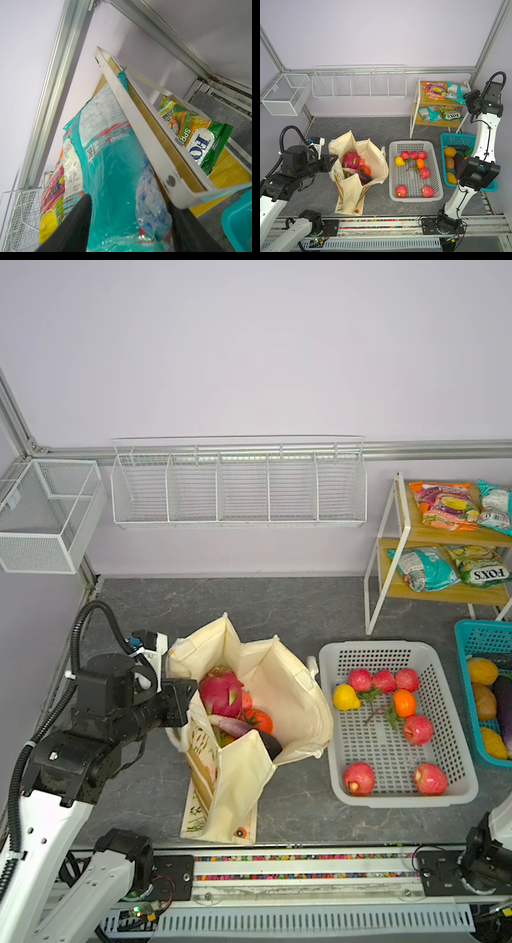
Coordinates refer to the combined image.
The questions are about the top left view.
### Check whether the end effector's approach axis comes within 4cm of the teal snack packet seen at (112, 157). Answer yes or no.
yes

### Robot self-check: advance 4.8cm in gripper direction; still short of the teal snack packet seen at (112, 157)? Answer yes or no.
no

